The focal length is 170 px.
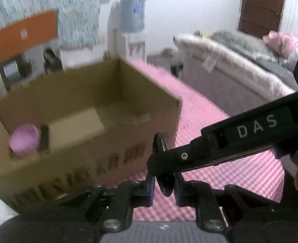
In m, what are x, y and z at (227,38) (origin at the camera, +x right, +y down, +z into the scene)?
(0.385, -0.425, 0.737)

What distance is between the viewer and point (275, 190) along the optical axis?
0.742ft

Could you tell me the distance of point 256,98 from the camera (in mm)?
519

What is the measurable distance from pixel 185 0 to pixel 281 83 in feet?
6.379

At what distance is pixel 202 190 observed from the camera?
89mm

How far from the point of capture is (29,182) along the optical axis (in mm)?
152

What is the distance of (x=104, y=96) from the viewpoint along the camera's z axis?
391mm

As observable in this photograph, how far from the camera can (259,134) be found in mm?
65

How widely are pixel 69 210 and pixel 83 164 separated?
0.417ft

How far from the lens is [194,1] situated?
72.25 inches

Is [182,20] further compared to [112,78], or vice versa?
[182,20]

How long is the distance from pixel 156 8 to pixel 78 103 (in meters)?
1.867

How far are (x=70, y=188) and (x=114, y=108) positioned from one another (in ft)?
0.744

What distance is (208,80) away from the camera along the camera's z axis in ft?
2.334

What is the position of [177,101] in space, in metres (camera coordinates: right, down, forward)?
(0.036, -0.026, 0.219)

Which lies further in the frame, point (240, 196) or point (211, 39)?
point (211, 39)

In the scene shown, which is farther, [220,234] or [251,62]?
[251,62]
